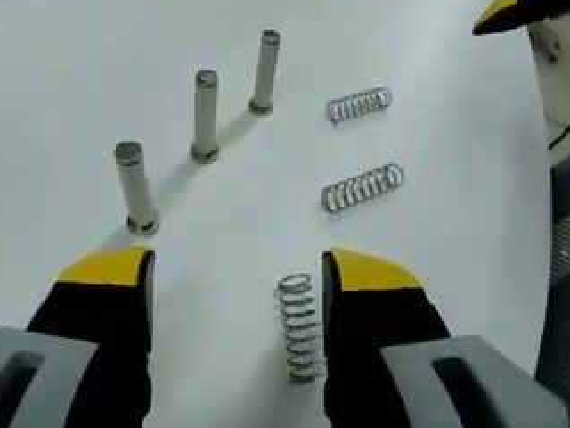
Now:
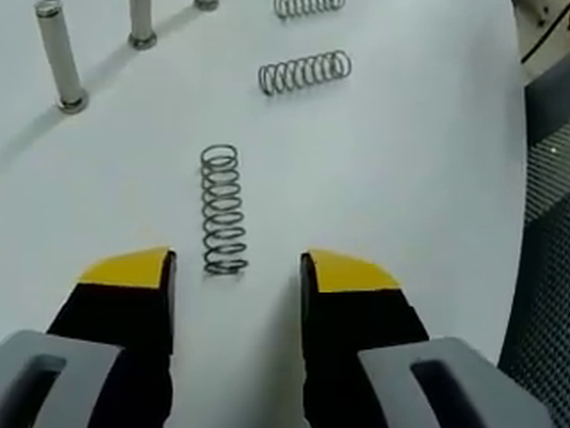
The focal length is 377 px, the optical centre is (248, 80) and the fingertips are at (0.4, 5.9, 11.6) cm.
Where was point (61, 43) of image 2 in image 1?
[139, 181]
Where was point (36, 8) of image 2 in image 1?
[116, 153]
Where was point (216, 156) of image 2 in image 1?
[289, 280]
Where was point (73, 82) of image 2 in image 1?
[146, 207]
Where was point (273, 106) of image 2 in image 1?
[334, 222]
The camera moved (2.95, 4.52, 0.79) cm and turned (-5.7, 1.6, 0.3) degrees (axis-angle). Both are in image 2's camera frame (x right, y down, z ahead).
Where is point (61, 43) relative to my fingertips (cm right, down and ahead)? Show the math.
Match in image 1: (139, 181)
Lens distortion: too large to triangulate
Estimated depth ≈ 14.7 cm
Right of the camera ≈ -8.0 cm
Down from the camera ≈ -1.6 cm
From the fingertips = (right, down, depth) − fingertips = (-8.0, -1.6, 14.7) − (0.4, 5.9, 11.6) = (-8.4, -7.5, 3.1) cm
Between the fingers? no
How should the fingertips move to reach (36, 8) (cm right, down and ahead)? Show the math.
Match in image 1: (116, 153)
Lens distortion: too large to triangulate
Estimated depth ≈ 13.6 cm
Right of the camera ≈ -8.8 cm
Down from the camera ≈ -3.0 cm
From the fingertips = (right, down, depth) − fingertips = (-8.8, -3.0, 13.6) − (0.4, 5.9, 11.6) = (-9.2, -8.9, 2.0) cm
Between the fingers? no
